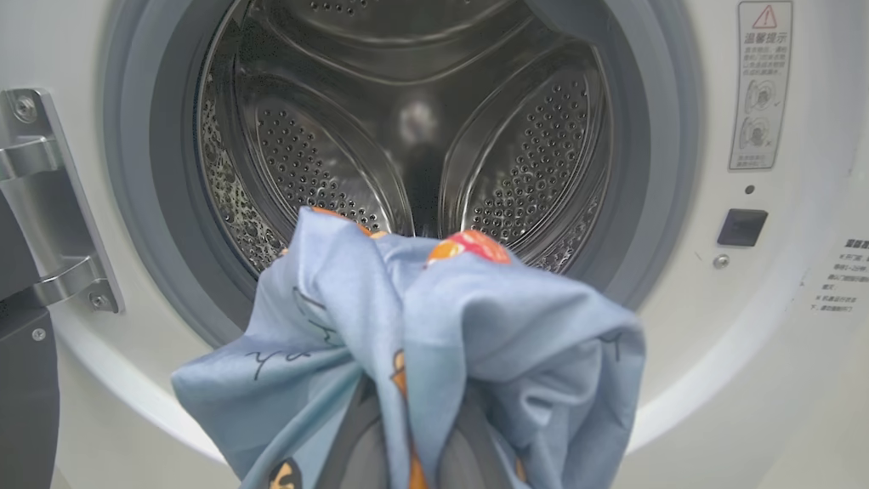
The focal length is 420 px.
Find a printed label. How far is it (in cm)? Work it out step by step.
Location: (764, 18)
Edge pixels: (757, 169), (766, 1)
Size in pixels = √((766 − 757)² + (169 − 1)²) = 168 px
Real size ≈ 7.9 cm
Distance from the camera = focal length × real size / size in pixels = 420 × 7.9 / 168 = 19.8 cm
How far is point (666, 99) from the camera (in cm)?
19.9
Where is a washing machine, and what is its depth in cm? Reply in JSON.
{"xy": [670, 120], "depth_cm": 20.4}
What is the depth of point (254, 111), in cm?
56.4
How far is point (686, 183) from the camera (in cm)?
22.2
